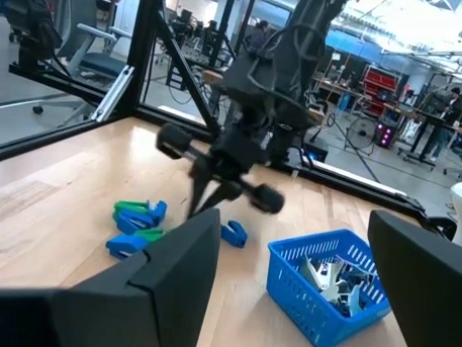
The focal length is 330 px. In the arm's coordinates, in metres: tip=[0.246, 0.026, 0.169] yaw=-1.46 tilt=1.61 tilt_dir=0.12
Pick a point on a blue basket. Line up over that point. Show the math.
Blue basket: at (328, 328)
Going straight down, the gripper lands: below the picture
Offset right in the picture ≈ 0.098 m
Offset up in the picture ≈ 0.138 m
Picture right, in the arm's axes = (cos(yaw), sin(yaw)) = (cos(-1.46), sin(-1.46)) = (0.111, -0.994)
Picture up, in the arm's axes = (-sin(yaw), cos(yaw)) = (0.994, 0.111)
Move = offset right × picture right + offset up × picture up = 0.098 × (0.111, -0.994) + 0.138 × (0.994, 0.111) = (0.148, -0.082) m
Goal = tip + move = (0.246, 0.026) + (0.148, -0.082) = (0.394, -0.056) m
Length of the move = √(0.148² + (-0.082)²) = 0.169 m
Lined up before the move (within 0.02 m)? 0.169 ≥ 0.02, so no
